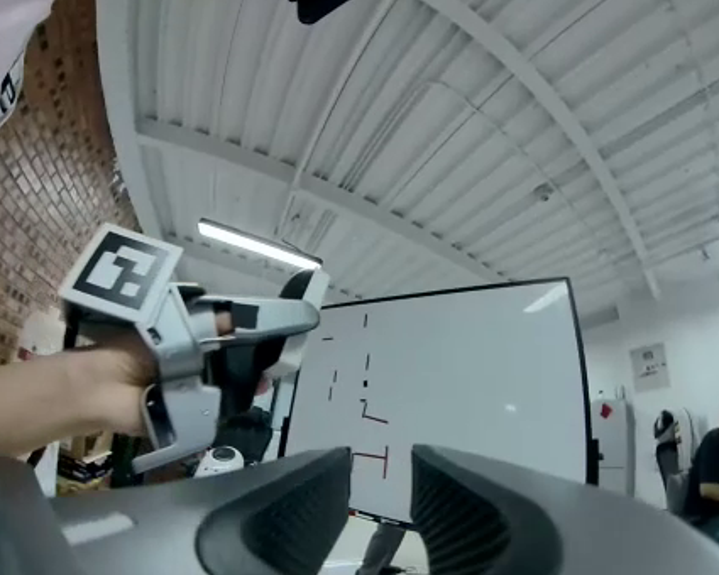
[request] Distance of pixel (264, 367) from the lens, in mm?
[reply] The depth is 225 mm.
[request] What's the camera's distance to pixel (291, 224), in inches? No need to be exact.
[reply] It's about 105 in away.
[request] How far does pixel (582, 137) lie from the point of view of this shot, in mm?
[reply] I'd say 1162 mm.
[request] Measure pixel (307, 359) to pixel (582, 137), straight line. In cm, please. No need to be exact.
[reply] It's about 208 cm.
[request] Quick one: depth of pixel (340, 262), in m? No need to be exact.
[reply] It's about 3.22 m away.
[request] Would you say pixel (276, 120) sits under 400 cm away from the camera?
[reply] Yep
